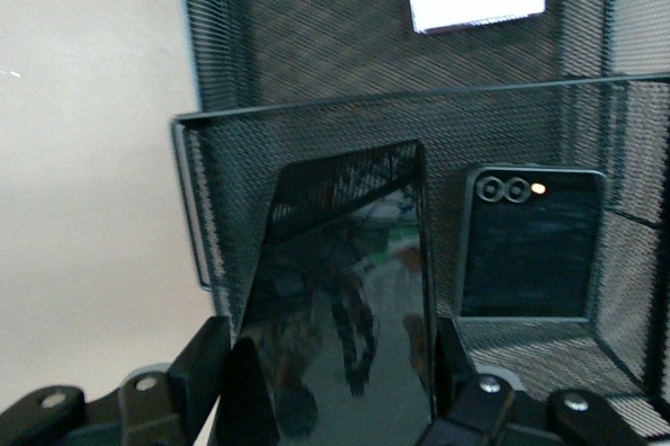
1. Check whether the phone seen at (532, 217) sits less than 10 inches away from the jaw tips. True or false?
True.
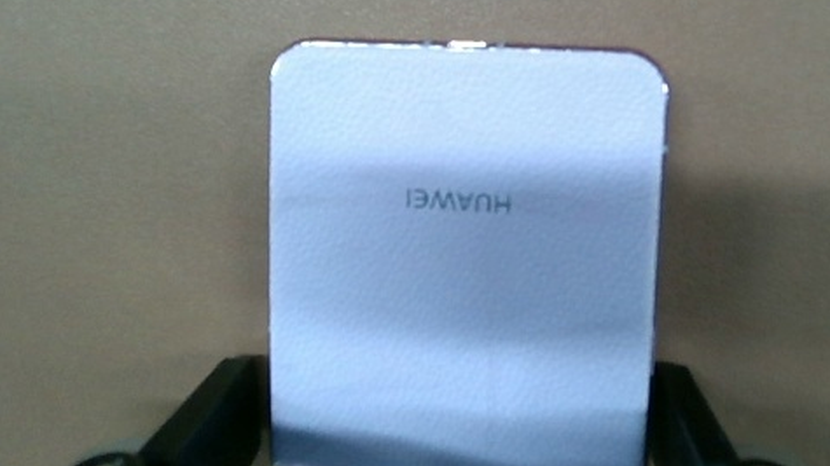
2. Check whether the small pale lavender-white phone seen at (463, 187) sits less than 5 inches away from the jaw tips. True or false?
True.
